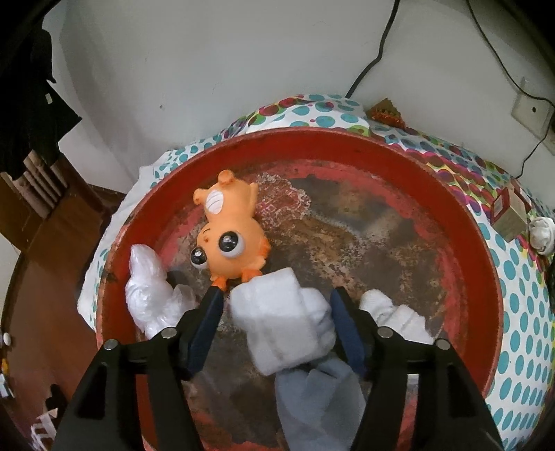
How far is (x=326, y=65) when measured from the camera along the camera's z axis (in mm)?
251

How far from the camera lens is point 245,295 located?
11.0cm

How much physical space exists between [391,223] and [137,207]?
0.24m

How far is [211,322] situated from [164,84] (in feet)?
1.75

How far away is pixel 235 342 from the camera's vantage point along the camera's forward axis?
13.9cm

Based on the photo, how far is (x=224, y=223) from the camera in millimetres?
139

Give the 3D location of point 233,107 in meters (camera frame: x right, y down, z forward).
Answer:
(-0.088, -0.267, 0.381)

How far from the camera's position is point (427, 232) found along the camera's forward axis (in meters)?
0.17

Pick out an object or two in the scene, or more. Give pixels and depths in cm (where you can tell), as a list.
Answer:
- orange toy (231, 239): 13.0 cm
- clear plastic wad (149, 295)
- worn red tray (479, 277)

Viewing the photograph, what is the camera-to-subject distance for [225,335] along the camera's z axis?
14.2cm

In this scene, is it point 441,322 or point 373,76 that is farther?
point 373,76

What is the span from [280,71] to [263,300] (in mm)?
362

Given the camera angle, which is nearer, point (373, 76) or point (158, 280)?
point (158, 280)

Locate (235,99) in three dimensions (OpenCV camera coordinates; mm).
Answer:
(-82, -274, 364)

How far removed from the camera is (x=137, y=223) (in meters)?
0.16

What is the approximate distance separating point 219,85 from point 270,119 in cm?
20.1

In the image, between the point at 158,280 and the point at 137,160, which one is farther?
the point at 137,160

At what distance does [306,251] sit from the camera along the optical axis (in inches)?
6.85
